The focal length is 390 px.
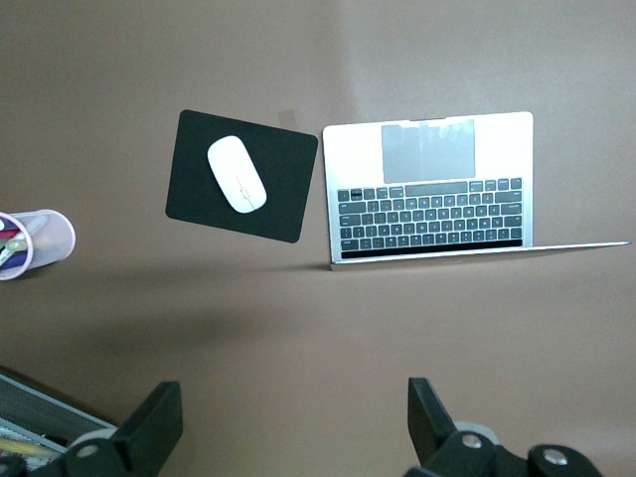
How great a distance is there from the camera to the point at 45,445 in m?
0.571

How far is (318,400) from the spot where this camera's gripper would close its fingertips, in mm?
496

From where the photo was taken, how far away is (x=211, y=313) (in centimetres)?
60.3

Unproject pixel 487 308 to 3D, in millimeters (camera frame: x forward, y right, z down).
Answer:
(595, 258, 102)

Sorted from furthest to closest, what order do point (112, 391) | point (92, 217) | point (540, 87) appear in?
point (112, 391) → point (92, 217) → point (540, 87)

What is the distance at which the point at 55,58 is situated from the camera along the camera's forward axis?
0.553m

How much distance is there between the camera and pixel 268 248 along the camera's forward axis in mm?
588

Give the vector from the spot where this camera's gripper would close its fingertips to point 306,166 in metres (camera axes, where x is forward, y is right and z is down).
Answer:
(0.405, -0.011, -0.175)

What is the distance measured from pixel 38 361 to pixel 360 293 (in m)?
0.531

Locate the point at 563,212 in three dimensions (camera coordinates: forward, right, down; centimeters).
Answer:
(57.2, 36.4, -4.6)

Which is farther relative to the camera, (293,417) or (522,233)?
(293,417)

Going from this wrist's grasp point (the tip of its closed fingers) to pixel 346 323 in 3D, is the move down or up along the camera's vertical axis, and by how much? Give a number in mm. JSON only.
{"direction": "down", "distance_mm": 64}

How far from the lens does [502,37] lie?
54.0 centimetres

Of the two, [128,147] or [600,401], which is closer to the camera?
[128,147]

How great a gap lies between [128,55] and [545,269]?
696 millimetres

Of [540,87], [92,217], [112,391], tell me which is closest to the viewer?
[540,87]

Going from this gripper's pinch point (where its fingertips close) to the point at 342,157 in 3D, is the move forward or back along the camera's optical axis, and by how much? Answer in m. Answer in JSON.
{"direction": "forward", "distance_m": 0.395}

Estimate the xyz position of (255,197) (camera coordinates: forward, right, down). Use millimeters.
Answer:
(559, -95, -66)

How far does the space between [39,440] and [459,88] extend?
2.649 feet

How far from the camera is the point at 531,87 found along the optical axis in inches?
21.61

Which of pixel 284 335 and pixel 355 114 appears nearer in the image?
pixel 355 114

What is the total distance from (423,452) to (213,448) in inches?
24.25

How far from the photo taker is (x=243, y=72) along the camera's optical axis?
0.552 metres

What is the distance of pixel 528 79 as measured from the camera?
54.7cm

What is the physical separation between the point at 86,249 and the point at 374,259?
0.443m

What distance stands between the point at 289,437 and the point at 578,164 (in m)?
0.618

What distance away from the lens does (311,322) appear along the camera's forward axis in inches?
23.74
